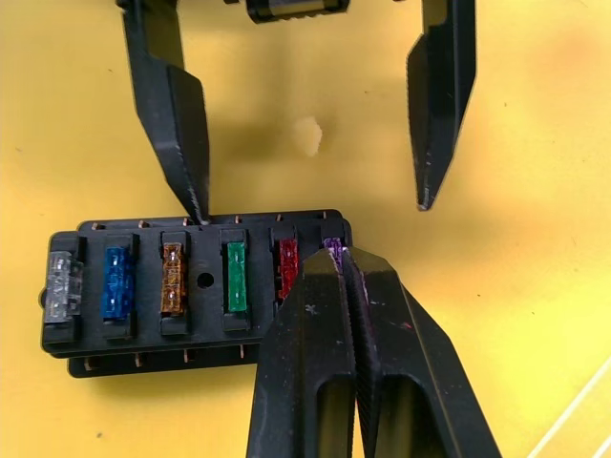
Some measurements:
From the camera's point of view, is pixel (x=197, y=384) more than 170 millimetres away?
no
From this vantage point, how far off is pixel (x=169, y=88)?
~106 millimetres
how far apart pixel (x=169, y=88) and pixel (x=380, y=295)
~83 millimetres
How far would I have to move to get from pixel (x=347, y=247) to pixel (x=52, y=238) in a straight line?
~90 millimetres
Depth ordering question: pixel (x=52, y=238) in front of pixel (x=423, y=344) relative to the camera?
no
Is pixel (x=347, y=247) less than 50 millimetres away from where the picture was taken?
no
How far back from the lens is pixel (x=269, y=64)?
~152 millimetres
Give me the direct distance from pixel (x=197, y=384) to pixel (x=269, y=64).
~123 millimetres
